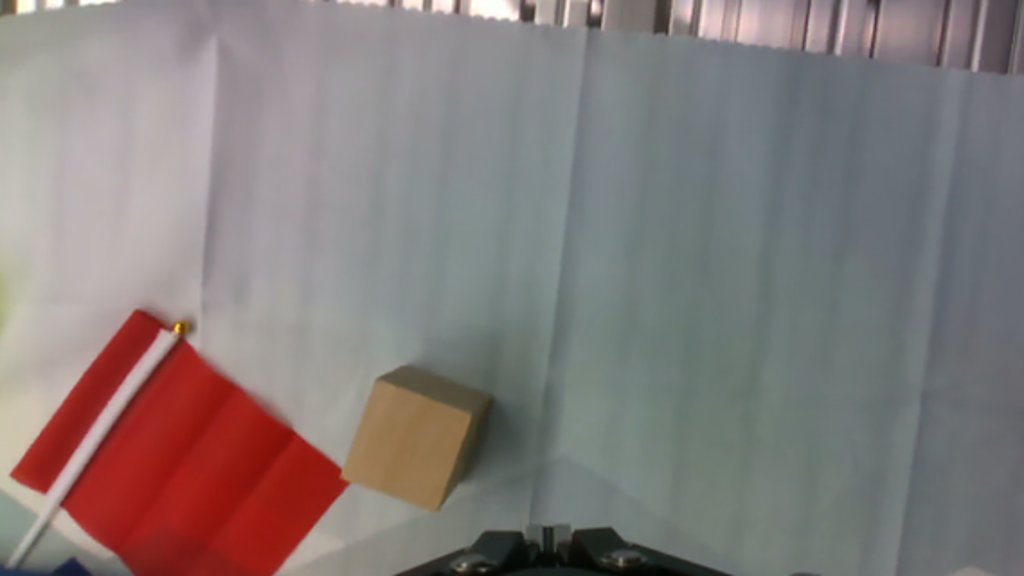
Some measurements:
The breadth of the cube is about 6.2 cm.
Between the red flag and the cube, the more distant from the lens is the red flag.
